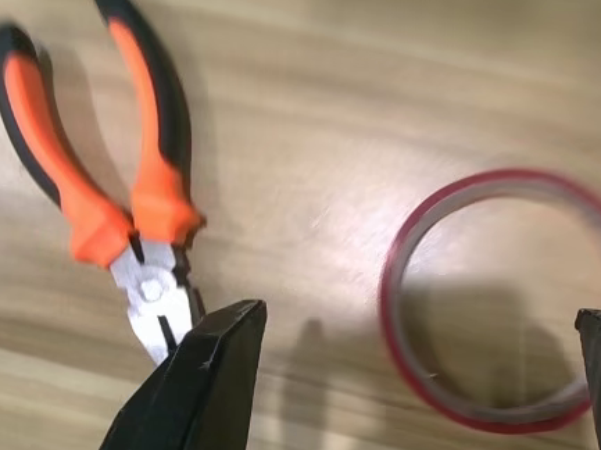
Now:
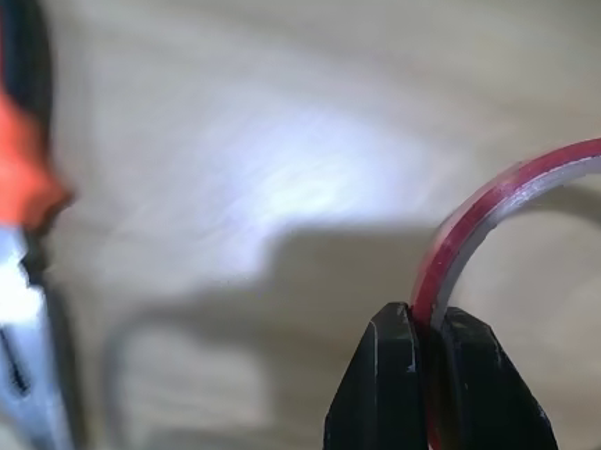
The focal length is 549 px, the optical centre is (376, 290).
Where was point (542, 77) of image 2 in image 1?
[550, 103]
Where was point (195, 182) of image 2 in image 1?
[288, 206]
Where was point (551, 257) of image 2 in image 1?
[568, 245]
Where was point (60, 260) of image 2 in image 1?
[197, 267]
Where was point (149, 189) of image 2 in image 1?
[256, 213]
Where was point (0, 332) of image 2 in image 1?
[161, 318]
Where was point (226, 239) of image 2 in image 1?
[313, 246]
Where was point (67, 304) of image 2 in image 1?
[202, 298]
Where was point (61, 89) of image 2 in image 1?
[195, 147]
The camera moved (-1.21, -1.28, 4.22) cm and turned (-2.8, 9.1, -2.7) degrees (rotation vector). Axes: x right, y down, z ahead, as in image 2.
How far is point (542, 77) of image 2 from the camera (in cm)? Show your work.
Match in image 1: (550, 103)
Lens distortion: small
Corrected for the turn = (550, 103) rotated by (2.8, -9.1, 2.7) degrees = (469, 87)
Parallax in x = 469 - 542 = -73 px
Pixels from centre = 469 - 376 = 93 px
Depth = (focal length * move right - pixels from centre * move ahead) / parallax = (549 * (-1.21) - 93 * 4.22) / (-73) = (-664.29 - 392.46) / (-73) = -1056.75 / (-73) = 14.5 cm
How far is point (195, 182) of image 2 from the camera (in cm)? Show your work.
Match in image 1: (288, 206)
Lens distortion: small
Corrected for the turn = (288, 206) rotated by (2.8, -9.1, 2.7) degrees = (199, 168)
Parallax in y = 168 - 182 = -14 px
Pixels from centre = 168 - 290 = -122 px
Depth = (focal length * move down - pixels from centre * move ahead) / parallax = (549 * (-1.28) - (-122) * 4.22) / (-14) = (-702.72 - (-514.84)) / (-14) = -187.88 / (-14) = 13.4 cm
